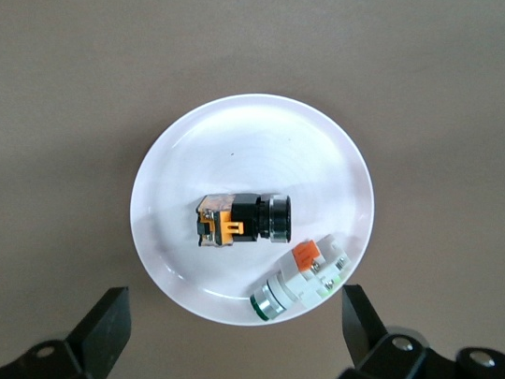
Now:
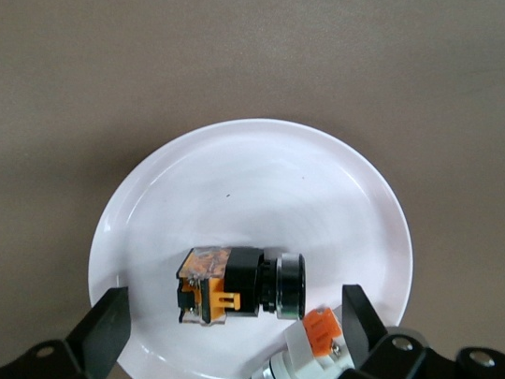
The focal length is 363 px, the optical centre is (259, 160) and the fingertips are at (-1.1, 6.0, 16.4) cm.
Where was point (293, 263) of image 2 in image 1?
[281, 201]
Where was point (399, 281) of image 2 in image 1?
[365, 218]
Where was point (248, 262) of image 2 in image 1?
[248, 200]
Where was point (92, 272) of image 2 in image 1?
[132, 213]
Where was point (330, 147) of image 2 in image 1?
[311, 116]
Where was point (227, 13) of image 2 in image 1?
[228, 14]
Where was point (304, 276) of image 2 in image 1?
[290, 211]
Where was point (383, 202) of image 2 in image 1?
[352, 158]
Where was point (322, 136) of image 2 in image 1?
[304, 107]
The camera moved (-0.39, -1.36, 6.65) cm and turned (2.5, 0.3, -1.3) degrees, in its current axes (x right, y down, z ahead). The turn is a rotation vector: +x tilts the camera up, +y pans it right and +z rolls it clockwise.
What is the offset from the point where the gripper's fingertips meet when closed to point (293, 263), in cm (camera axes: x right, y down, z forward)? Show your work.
Same point in image 1: (281, 201)
Lens distortion: small
Without the rotation = (281, 201) rotated by (-2.5, -0.3, 1.3) degrees = (278, 218)
Parallax in y = 218 - 263 = -45 px
Pixels from centre = 218 - 160 = 58 px
Depth = (focal length * move down - pixels from centre * move ahead) / parallax = (363 * (-1.36) - 58 * 6.65) / (-45) = (-493.68 - 385.7) / (-45) = -879.38 / (-45) = 19.5 cm
Right of the camera = (x - centre x) * depth / focal length = (293 - 259) * 19.5 / 363 = 1.8 cm
Down from the camera = (y - centre y) * depth / focal length = (263 - 160) * 19.5 / 363 = 5.5 cm
From the fingertips = (right, down, depth) - fingertips = (1.8, 5.5, 19.5) - (-1.1, 6.0, 16.4) = (2.9, -0.5, 3.1) cm
Between the fingers? no
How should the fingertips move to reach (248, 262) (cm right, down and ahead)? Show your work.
Same point in image 1: (248, 200)
Lens distortion: small
Without the rotation = (248, 200) rotated by (-2.5, -0.3, 1.3) degrees = (245, 216)
Parallax in y = 216 - 262 = -46 px
Pixels from centre = 216 - 160 = 56 px
Depth = (focal length * move down - pixels from centre * move ahead) / parallax = (363 * (-1.36) - 56 * 6.65) / (-46) = (-493.68 - 372.4) / (-46) = -866.08 / (-46) = 18.8 cm
Right of the camera = (x - centre x) * depth / focal length = (248 - 259) * 18.8 / 363 = -0.6 cm
Down from the camera = (y - centre y) * depth / focal length = (262 - 160) * 18.8 / 363 = 5.3 cm
From the fingertips = (right, down, depth) - fingertips = (-0.6, 5.3, 18.8) - (-1.1, 6.0, 16.4) = (0.5, -0.7, 2.4) cm
Between the fingers? no
